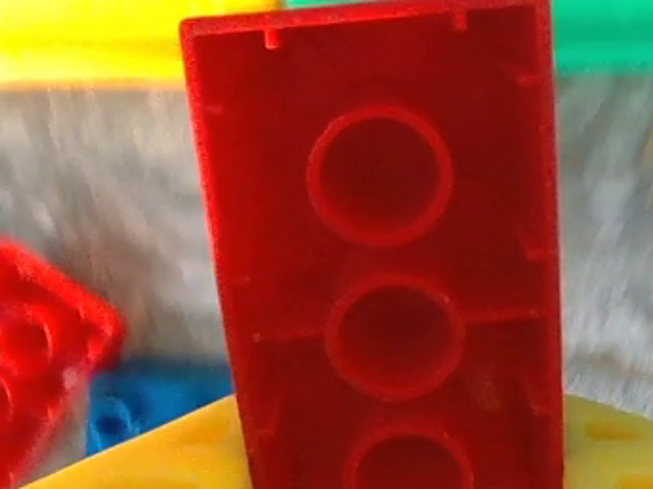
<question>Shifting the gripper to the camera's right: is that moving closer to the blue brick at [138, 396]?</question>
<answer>No</answer>
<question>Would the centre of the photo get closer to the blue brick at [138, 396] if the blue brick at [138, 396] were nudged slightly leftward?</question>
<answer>No</answer>
